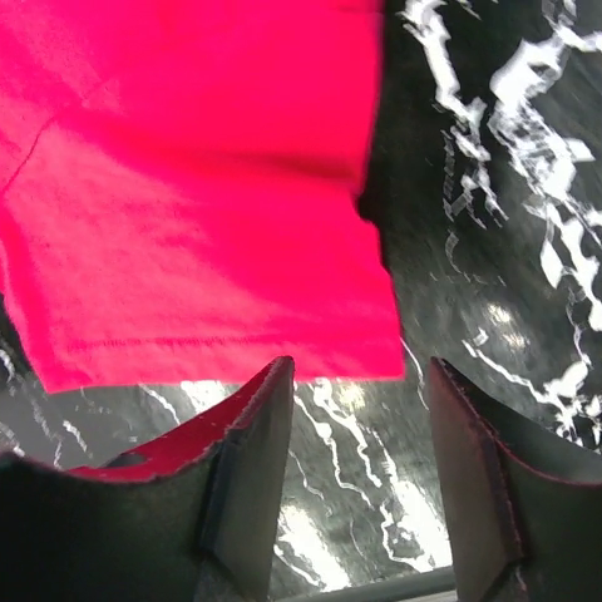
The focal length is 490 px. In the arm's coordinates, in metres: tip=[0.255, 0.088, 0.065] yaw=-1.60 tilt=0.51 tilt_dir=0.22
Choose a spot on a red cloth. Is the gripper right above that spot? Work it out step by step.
Red cloth: at (163, 153)
Going straight down, the gripper lands at: (379, 305)
Error right in the image ≈ -0.080 m
Error up in the image ≈ 0.060 m
Image right, in the arm's axes = (cos(yaw), sin(yaw)) = (cos(-1.60), sin(-1.60)) = (-0.029, -1.000)
Image up, in the arm's axes = (-sin(yaw), cos(yaw)) = (1.000, -0.029)
Move = error right × image right + error up × image up = -0.080 × (-0.029, -1.000) + 0.060 × (1.000, -0.029) = (0.062, 0.078) m
Goal = tip + move = (0.255, 0.088) + (0.062, 0.078) = (0.317, 0.166) m
Distance to move = √(0.062² + 0.078²) = 0.100 m
Lined up (within 0.02 m)? 0.100 ≥ 0.02, so no
